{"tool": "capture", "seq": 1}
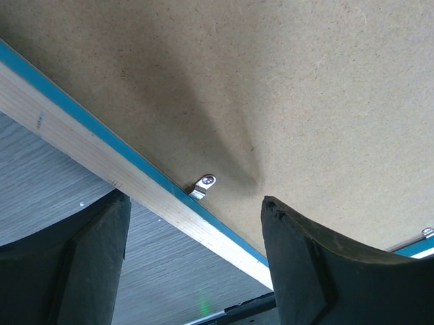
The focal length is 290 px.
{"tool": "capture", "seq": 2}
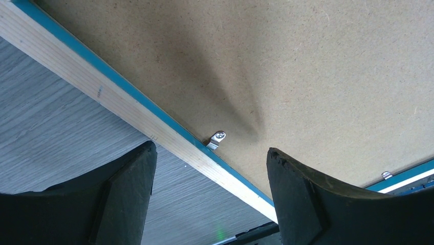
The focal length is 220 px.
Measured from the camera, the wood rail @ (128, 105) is 119 mm away.
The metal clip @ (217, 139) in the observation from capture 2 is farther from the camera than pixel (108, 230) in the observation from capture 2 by 83 mm.
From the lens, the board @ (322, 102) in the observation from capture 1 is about 134 mm away.
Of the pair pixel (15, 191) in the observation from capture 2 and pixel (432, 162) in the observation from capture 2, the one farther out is pixel (432, 162) in the observation from capture 2.
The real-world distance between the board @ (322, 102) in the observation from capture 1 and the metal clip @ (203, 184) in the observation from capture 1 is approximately 71 mm.
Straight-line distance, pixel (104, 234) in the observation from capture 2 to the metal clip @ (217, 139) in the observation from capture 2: 99 mm.
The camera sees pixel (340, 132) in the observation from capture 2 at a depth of 184 mm.
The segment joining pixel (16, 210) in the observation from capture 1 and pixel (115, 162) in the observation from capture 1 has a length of 73 mm.
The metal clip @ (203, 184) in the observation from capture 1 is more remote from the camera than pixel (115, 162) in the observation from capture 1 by 37 mm.
